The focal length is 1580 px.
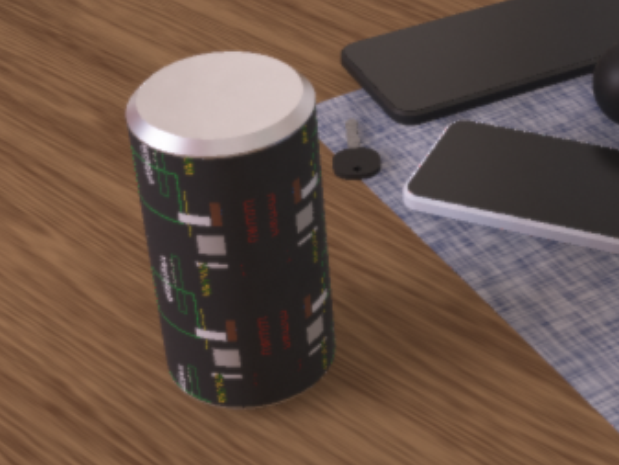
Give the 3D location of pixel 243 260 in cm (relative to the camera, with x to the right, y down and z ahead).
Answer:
(-2.3, 1.0, 55.2)

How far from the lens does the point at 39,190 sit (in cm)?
72.9

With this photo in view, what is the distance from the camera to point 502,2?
825 millimetres

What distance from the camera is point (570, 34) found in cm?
79.4

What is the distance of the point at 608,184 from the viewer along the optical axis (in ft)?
2.248

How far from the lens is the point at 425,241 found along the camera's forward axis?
0.675 m

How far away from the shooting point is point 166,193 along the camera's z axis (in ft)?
1.780

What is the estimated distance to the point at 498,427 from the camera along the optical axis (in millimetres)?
581

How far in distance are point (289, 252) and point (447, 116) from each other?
0.218 metres

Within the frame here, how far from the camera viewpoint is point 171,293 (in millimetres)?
573

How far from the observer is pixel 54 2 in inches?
34.48

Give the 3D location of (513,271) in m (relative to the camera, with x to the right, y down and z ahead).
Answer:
(0.085, 0.016, 0.654)

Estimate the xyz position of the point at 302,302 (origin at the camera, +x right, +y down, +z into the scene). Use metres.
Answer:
(-0.003, 0.025, 0.575)
